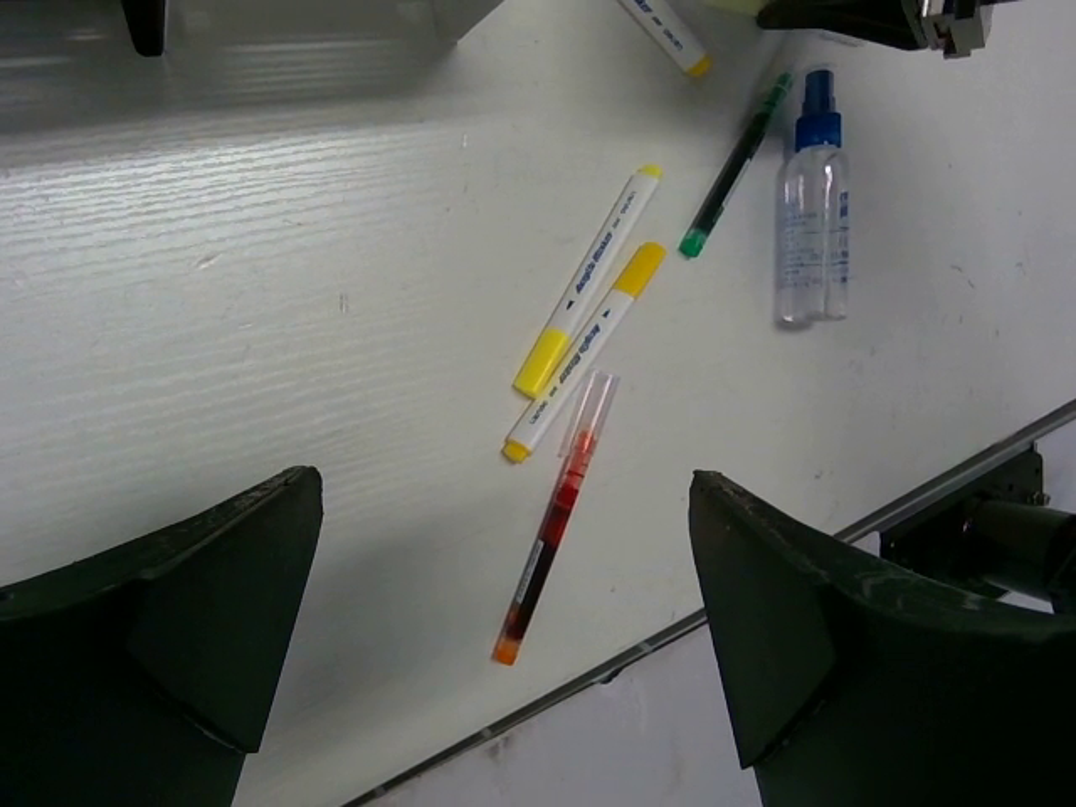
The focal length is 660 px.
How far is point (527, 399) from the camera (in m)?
0.29
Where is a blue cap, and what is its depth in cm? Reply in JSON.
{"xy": [817, 130], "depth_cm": 33.8}
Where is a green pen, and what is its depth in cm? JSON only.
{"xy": [733, 165], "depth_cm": 33.2}
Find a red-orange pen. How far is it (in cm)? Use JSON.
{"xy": [552, 530], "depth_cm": 30.4}
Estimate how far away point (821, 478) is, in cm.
40.2
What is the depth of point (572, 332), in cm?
29.5
